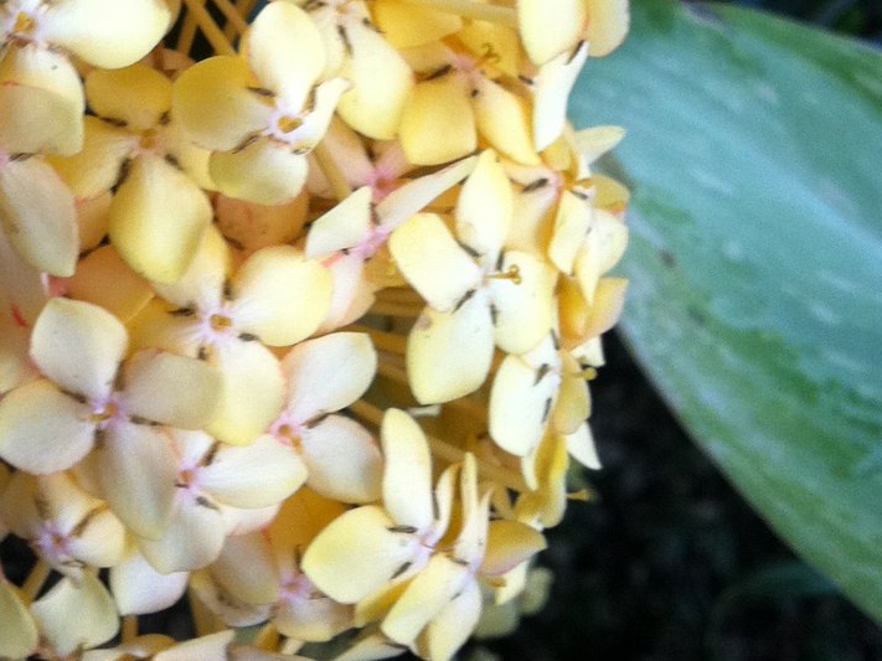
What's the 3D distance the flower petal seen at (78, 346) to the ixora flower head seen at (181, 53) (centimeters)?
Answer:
roughly 4 cm
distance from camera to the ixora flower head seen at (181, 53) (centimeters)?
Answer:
Somewhere near 25 cm.
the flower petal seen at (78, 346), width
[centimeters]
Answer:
1 cm or so.
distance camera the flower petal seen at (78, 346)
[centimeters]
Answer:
23 cm.
